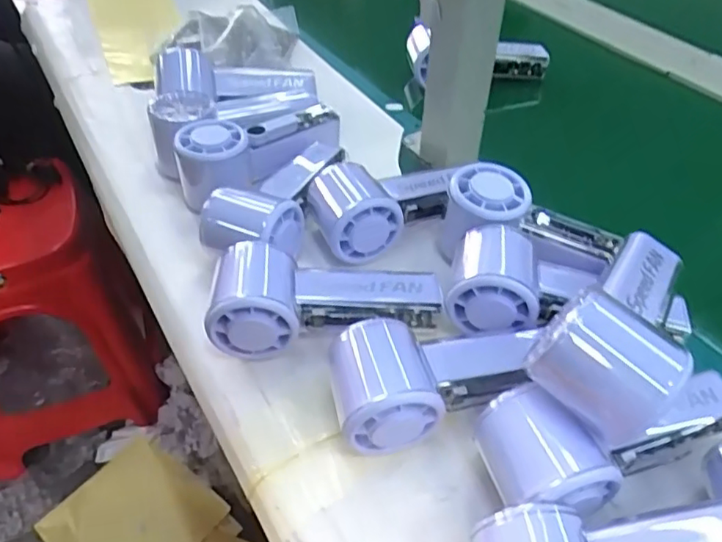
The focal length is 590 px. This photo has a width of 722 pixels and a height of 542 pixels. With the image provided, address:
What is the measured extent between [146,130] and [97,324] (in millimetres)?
593

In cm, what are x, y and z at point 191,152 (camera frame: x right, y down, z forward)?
(-13.1, -9.2, 45.4)

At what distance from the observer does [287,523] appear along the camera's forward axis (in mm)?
316

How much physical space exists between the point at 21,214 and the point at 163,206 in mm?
595

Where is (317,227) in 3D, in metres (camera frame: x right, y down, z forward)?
(-0.035, -0.035, 0.476)

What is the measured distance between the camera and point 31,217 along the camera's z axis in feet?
3.143

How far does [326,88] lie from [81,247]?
0.588 m

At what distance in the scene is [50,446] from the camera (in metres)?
1.095

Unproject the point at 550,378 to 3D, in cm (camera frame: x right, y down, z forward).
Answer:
(9.3, 5.2, 28.7)

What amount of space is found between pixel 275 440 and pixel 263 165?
255mm

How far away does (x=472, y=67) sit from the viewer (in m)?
0.478

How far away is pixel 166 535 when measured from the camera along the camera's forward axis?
1066 mm

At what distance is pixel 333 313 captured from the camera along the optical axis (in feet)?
1.258

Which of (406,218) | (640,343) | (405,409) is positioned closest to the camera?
(640,343)

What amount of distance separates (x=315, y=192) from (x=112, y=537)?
0.919 meters

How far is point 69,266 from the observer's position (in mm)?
949

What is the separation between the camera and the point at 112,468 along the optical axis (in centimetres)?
113.9

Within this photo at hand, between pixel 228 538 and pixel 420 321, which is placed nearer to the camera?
pixel 420 321

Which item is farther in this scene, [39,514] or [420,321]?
[39,514]

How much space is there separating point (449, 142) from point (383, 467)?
301mm

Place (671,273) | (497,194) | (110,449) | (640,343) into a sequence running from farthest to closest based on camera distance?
(110,449)
(497,194)
(671,273)
(640,343)

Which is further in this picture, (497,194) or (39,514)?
(39,514)

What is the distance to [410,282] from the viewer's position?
0.394m
